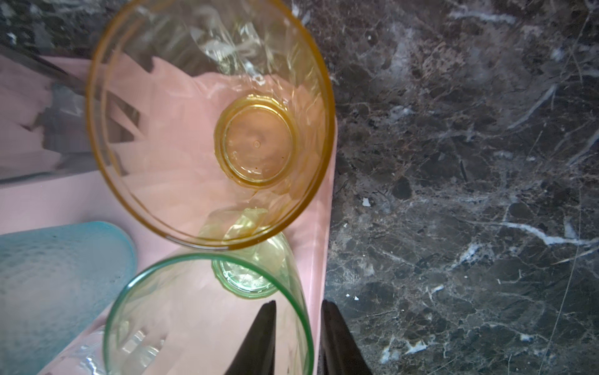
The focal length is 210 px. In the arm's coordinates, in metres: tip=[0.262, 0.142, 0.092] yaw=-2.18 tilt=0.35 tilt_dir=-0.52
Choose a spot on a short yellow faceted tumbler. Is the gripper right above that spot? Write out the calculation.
Short yellow faceted tumbler: at (219, 175)
Going straight down, the gripper lands at: (297, 249)
Gap right in the image ≈ -0.061 m
Gap up in the image ≈ 0.056 m
Image right, in the arm's axes = (cos(yaw), sin(yaw)) = (cos(-2.18), sin(-2.18)) = (-0.572, -0.820)
Image up, in the arm's axes = (-sin(yaw), cos(yaw)) = (0.820, -0.572)
Move = gap right × image right + gap up × image up = -0.061 × (-0.572, -0.820) + 0.056 × (0.820, -0.572) = (0.081, 0.018) m
Target = tip + move = (0.262, 0.142) + (0.081, 0.018) = (0.343, 0.160) m
Distance to move = √(0.081² + 0.018²) = 0.083 m
Lined up (within 0.02 m)? 0.083 ≥ 0.02, so no
